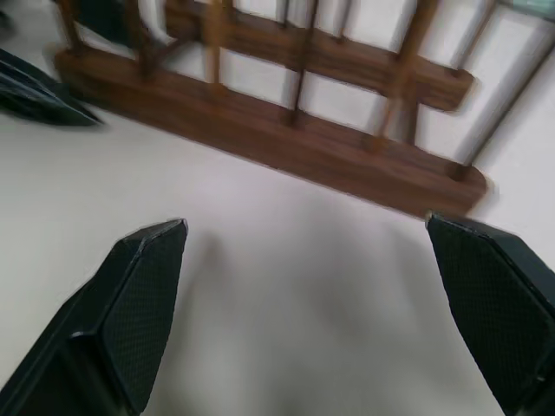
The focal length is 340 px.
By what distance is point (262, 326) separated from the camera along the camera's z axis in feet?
0.34

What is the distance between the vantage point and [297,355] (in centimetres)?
10.0

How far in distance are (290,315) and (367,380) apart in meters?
0.03

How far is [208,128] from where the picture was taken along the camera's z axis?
0.16m

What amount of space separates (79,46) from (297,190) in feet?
0.42

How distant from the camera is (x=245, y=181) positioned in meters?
0.15

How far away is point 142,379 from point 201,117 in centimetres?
11.6

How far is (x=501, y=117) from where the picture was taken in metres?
0.12

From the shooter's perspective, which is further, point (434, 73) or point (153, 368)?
point (434, 73)

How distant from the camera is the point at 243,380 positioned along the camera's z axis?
9.5 cm

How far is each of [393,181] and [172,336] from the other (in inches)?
3.97

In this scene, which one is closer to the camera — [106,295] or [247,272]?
[106,295]

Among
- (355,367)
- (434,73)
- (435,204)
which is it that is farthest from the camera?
(434,73)

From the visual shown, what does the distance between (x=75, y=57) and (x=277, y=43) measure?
0.394 feet

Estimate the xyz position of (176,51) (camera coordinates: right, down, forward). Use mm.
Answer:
(-57, -93, 201)

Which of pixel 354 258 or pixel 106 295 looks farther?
pixel 354 258

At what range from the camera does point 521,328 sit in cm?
6.2

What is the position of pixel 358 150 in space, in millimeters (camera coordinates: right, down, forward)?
(36, -25, 146)

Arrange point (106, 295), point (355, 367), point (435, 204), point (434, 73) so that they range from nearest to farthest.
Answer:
point (106, 295) < point (355, 367) < point (435, 204) < point (434, 73)

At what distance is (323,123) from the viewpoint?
155mm

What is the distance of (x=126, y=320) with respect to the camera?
63 mm

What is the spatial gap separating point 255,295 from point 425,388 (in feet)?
0.18

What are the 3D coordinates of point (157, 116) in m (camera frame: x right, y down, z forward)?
(-0.056, -0.044, 0.163)
